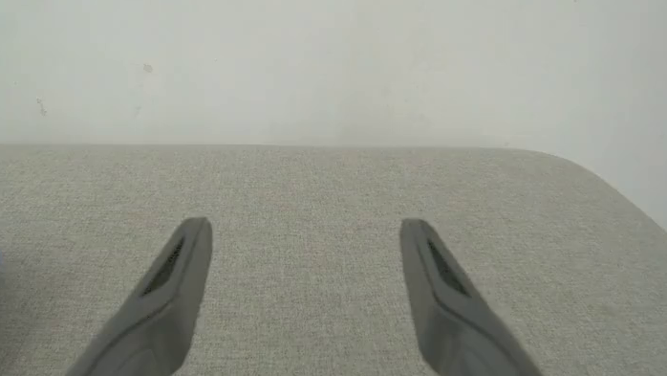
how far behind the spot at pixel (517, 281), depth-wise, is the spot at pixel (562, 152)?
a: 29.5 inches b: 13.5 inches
b

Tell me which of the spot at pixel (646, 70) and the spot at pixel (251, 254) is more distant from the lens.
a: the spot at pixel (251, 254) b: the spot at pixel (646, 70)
b

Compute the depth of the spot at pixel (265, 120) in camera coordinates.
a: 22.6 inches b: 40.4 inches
a

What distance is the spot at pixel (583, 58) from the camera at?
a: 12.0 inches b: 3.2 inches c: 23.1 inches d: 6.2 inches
c

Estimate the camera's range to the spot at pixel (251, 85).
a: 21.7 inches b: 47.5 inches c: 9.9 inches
a

